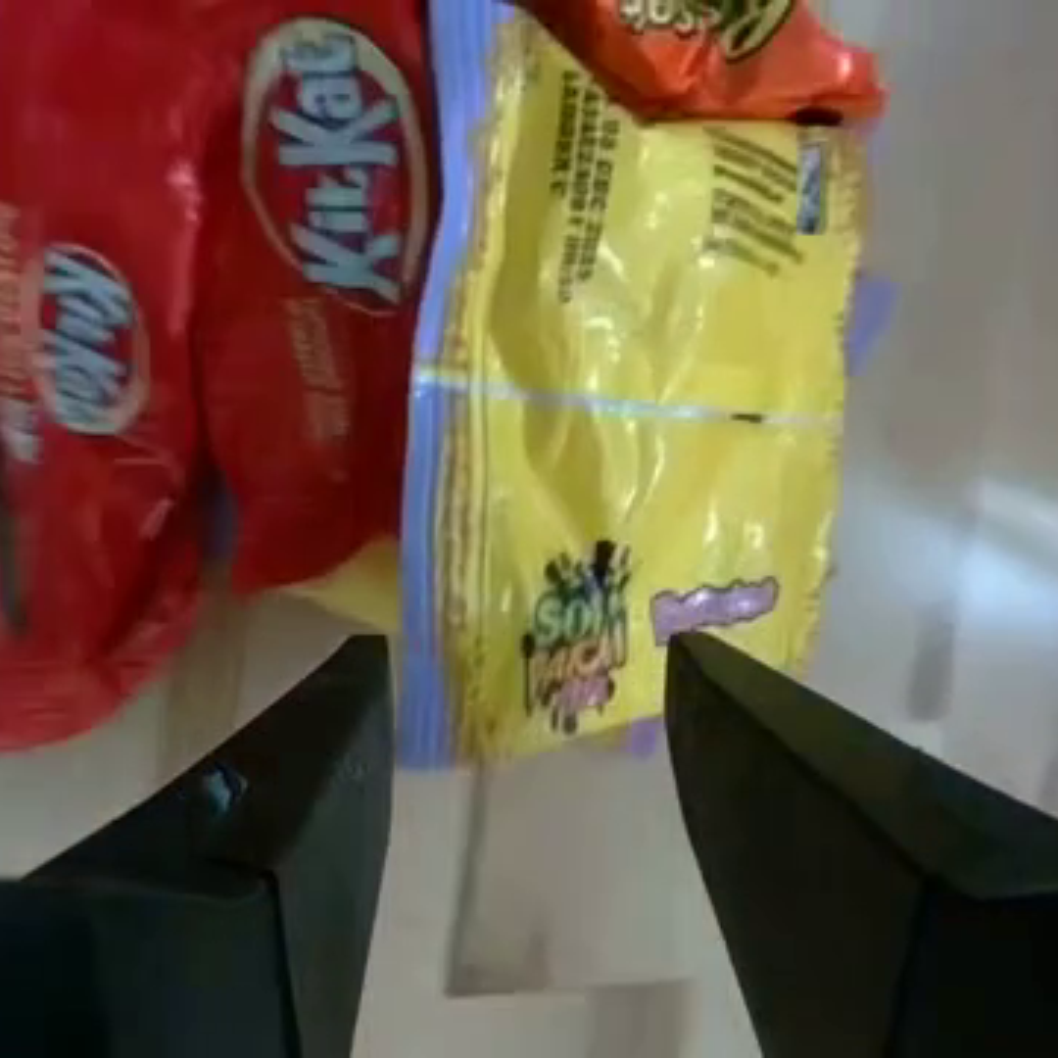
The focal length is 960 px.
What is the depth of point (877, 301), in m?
0.154
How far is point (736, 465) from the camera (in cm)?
12.8
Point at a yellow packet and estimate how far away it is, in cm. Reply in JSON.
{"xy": [642, 442], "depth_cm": 11.5}
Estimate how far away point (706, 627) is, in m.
0.134
